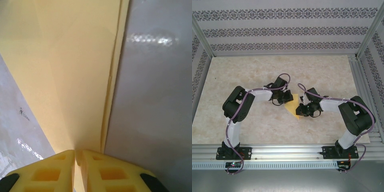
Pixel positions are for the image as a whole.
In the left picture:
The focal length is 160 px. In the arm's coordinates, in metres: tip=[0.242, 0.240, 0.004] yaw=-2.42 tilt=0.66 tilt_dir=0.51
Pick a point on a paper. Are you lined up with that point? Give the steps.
Paper: at (67, 72)
Going straight down, the gripper lands at: (80, 157)
Offset right in the picture: about -0.005 m
Offset up in the picture: about 0.050 m
Picture right, in the arm's axes = (cos(yaw), sin(yaw)) = (cos(-2.42), sin(-2.42)) = (-0.751, -0.661)
Picture up, in the arm's axes = (-sin(yaw), cos(yaw)) = (0.661, -0.751)
Move = offset right * picture right + offset up * picture up = -0.005 * (-0.751, -0.661) + 0.050 * (0.661, -0.751) = (0.037, -0.034) m
New position = tip + move = (0.242, 0.240) + (0.037, -0.034) = (0.279, 0.206) m
Length of the move = sqrt(0.037^2 + (-0.034)^2) = 0.050 m
Lined up (within 0.02 m)? 0.050 >= 0.02, so no
